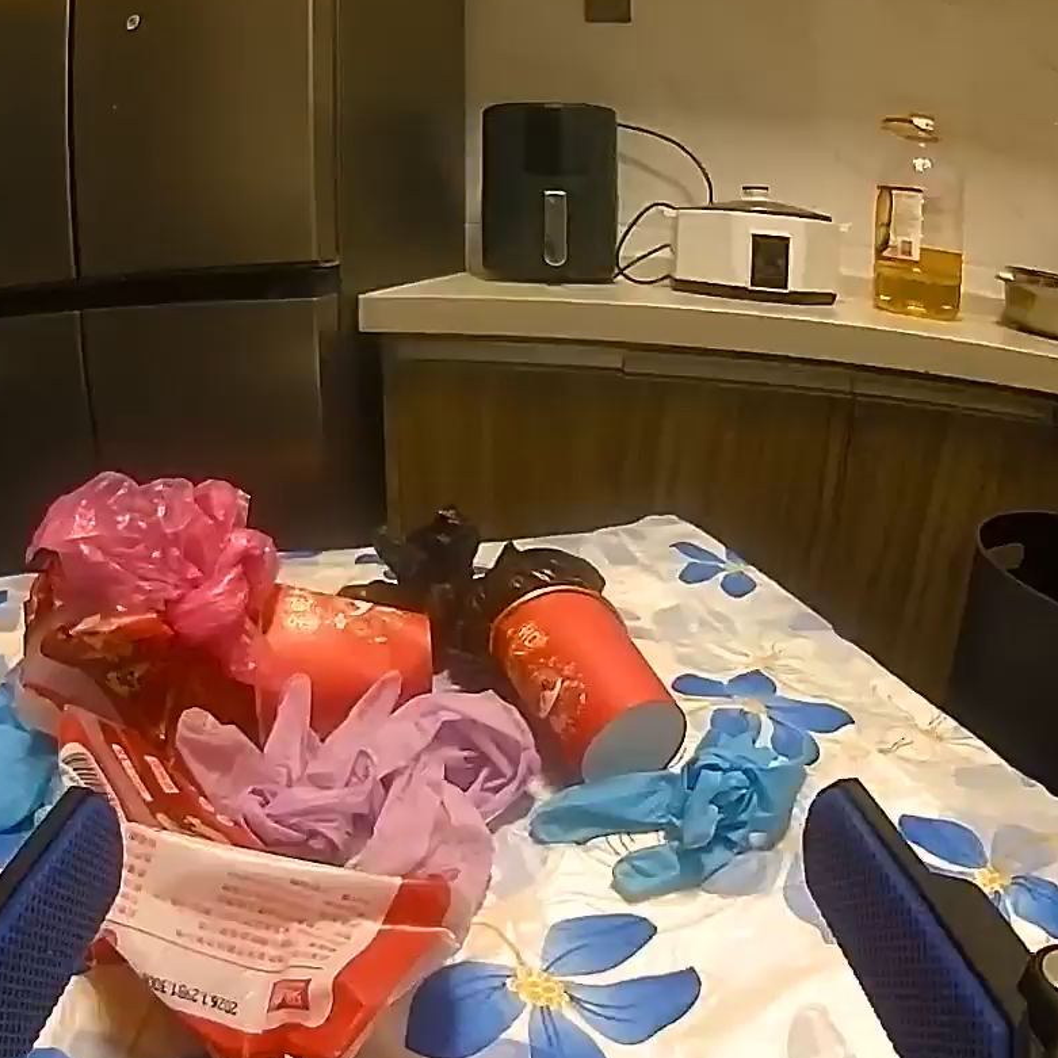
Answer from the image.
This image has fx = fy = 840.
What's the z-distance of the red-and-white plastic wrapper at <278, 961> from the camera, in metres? 0.208 metres.
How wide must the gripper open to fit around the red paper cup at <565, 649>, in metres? 0.055 metres.
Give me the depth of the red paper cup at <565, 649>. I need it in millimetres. 369 millimetres.
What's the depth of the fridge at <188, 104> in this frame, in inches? 34.4 inches.
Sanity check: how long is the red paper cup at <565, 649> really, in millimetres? 99 millimetres.
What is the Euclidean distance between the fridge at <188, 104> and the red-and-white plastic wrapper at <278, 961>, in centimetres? 98.5 centimetres.
